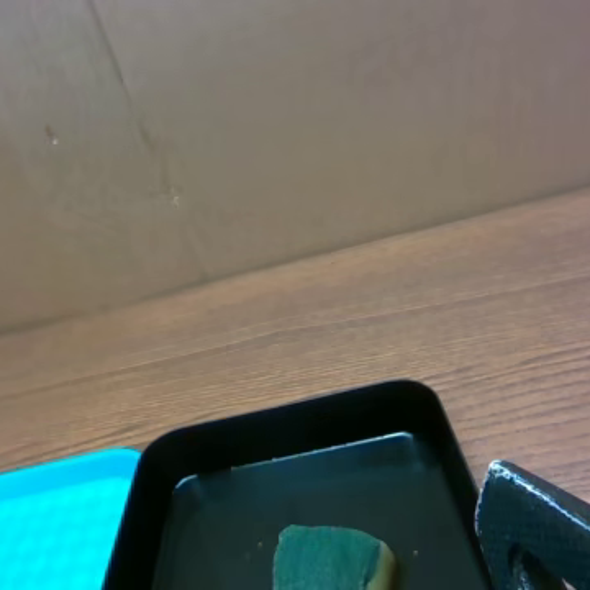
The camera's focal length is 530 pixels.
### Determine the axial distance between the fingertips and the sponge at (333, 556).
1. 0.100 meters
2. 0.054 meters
1

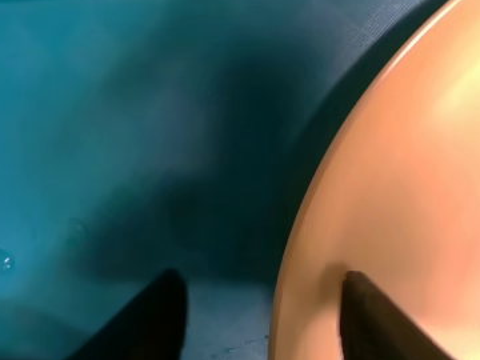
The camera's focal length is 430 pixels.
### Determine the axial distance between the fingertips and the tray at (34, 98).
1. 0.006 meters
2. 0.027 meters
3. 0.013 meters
2

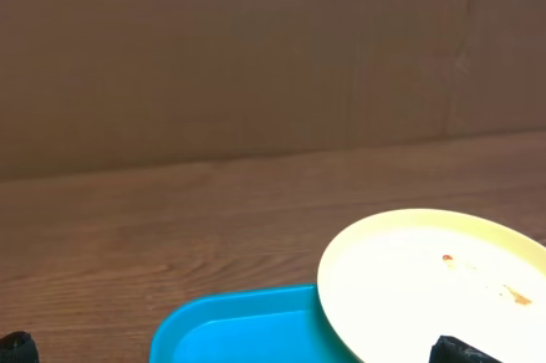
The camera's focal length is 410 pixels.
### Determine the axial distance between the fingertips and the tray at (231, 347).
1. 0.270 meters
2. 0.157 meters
2

